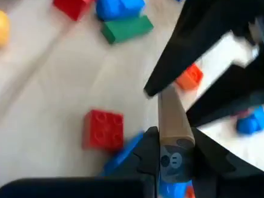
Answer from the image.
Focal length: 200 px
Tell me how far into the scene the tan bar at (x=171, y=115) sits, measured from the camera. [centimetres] 10.0 cm from the camera.
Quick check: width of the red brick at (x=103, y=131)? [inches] It's about 1.4 in across.
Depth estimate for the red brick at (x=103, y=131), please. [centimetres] Depth: 16.2 cm.
